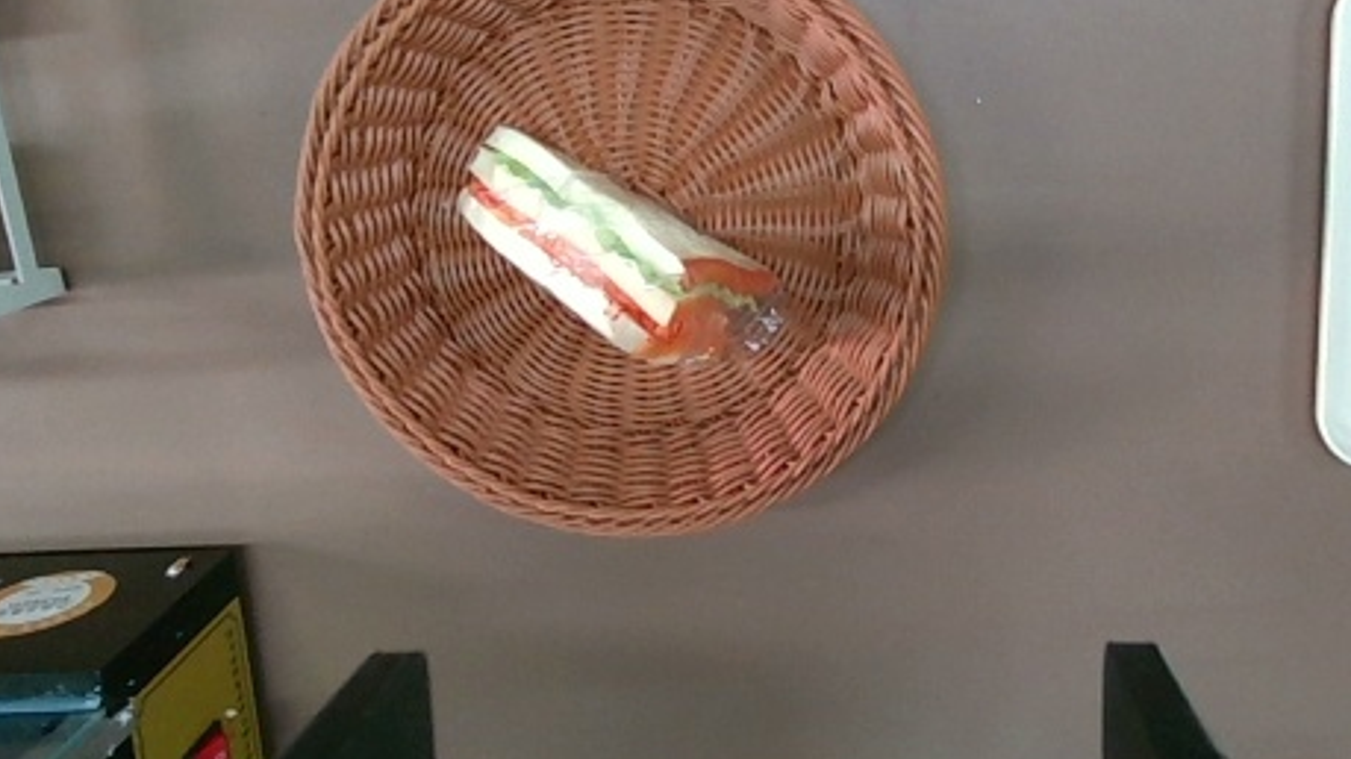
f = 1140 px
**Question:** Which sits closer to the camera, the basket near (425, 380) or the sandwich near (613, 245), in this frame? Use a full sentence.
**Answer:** When the basket near (425, 380) and the sandwich near (613, 245) are compared by distance to the camera, the closer is the sandwich.

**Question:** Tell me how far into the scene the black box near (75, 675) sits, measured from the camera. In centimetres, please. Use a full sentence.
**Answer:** The z-distance from the camera to the black box near (75, 675) is 48.1 centimetres.

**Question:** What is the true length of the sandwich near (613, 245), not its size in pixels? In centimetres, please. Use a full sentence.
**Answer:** In the real world, the longest dimension of the sandwich near (613, 245) is about 16.2 centimetres.

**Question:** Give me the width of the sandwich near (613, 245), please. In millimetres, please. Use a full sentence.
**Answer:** The physical width of the sandwich near (613, 245) comes out to 58 millimetres.

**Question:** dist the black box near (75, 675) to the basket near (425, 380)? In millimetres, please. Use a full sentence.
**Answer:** The distance separating the black box near (75, 675) and the basket near (425, 380) is roughly 184 millimetres.

